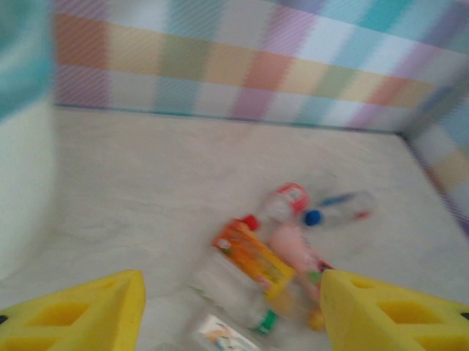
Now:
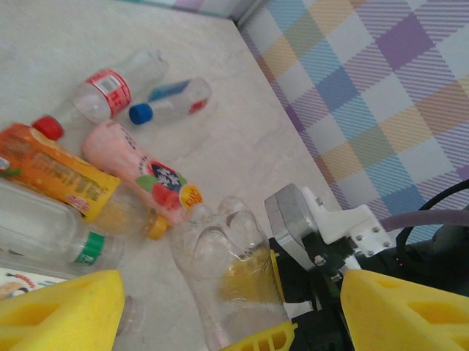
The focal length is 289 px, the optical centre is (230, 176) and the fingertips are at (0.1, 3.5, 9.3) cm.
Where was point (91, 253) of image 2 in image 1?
[266, 326]
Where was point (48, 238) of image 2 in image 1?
[241, 304]
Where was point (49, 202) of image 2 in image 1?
[246, 277]
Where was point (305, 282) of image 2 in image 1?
out of view
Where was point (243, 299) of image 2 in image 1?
out of view
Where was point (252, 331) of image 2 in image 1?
out of view
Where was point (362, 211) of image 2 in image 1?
out of view
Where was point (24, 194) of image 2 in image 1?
[234, 268]
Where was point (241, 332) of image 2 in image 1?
out of view
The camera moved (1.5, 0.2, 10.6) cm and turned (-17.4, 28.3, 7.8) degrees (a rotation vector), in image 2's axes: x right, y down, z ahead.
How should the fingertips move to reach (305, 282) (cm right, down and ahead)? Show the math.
In image 1: out of view, so can't triangulate
Depth by eye: about 23.7 cm
Right of the camera: about 6.3 cm
Down from the camera: about 8.8 cm
Offset = (right, down, depth) - fingertips = (6.3, 8.8, 23.7) - (0.1, 3.5, 9.3) = (6.2, 5.3, 14.4) cm
Between the fingers? no
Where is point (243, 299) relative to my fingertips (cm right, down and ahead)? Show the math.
In image 1: out of view, so can't triangulate
Depth by eye: about 19.2 cm
Right of the camera = (x - centre x) * depth / focal length = (243 - 230) * 19.2 / 289 = 0.9 cm
Down from the camera = (y - centre y) * depth / focal length = (299 - 176) * 19.2 / 289 = 8.2 cm
Offset = (right, down, depth) - fingertips = (0.9, 8.2, 19.2) - (0.1, 3.5, 9.3) = (0.8, 4.7, 9.9) cm
Between the fingers? no
